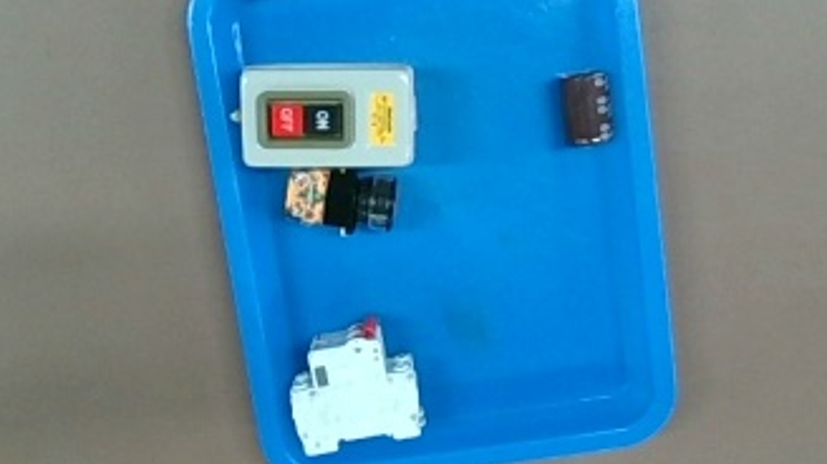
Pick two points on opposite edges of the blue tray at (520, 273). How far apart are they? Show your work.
Real size ≈ 26.2 cm
Opposite edges: (225, 231), (654, 170)
Size in the image = sqrt((654 - 225)^2 + (231 - 170)^2) = 433 px
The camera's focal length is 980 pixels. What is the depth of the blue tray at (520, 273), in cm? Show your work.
Depth = focal length * real size / size in the image = 980 * 26.2 / 433 = 59.3 cm
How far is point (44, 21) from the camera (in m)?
0.600
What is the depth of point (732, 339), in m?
0.639
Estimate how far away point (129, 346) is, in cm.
63.7
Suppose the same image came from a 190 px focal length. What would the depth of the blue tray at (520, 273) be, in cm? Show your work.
Depth = focal length * real size / size in the image = 190 * 26.2 / 433 = 11.5 cm
